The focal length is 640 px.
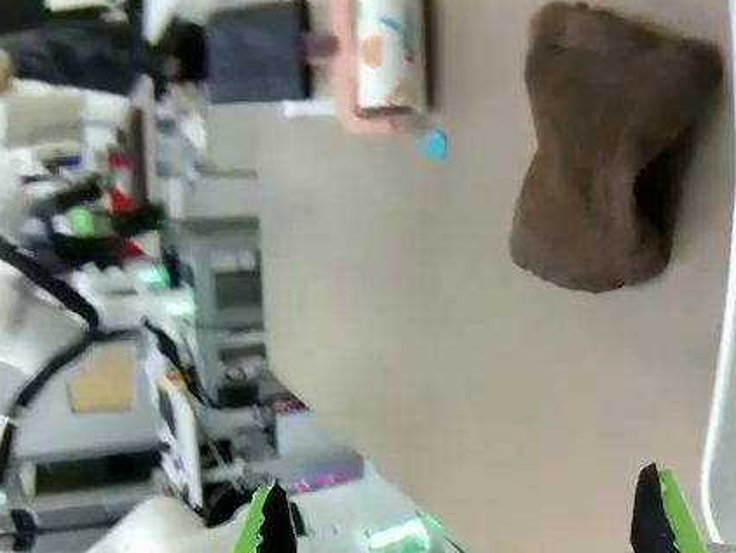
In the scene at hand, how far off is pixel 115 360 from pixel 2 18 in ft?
13.014

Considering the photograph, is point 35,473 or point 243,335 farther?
point 35,473

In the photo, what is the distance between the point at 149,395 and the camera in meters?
3.002

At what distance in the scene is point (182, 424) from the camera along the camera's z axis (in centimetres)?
229.5

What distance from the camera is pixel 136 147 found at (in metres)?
2.072

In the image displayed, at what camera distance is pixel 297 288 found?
79.8 cm

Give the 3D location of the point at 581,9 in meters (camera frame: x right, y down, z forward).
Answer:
(0.112, -0.140, 0.301)

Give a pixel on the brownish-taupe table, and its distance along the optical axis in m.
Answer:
(415, 327), 0.539 m

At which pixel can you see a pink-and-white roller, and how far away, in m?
(377,42), 0.450 m

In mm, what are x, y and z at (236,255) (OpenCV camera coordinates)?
(-486, -80, 2326)

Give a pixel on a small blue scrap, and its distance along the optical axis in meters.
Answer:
[433,143], 0.485 meters

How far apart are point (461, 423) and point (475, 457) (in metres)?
0.030

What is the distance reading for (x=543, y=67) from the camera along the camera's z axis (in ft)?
1.021

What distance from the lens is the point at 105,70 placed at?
1984 millimetres

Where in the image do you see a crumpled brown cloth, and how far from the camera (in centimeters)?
(606, 145), 27.2 centimeters

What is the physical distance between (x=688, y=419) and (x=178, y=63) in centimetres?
208.5

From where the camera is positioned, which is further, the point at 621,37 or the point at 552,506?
the point at 552,506

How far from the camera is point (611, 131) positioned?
10.64 inches

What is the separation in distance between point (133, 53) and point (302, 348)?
1630 mm

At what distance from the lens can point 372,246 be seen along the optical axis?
598 mm

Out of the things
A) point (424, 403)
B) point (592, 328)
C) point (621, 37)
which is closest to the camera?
point (621, 37)
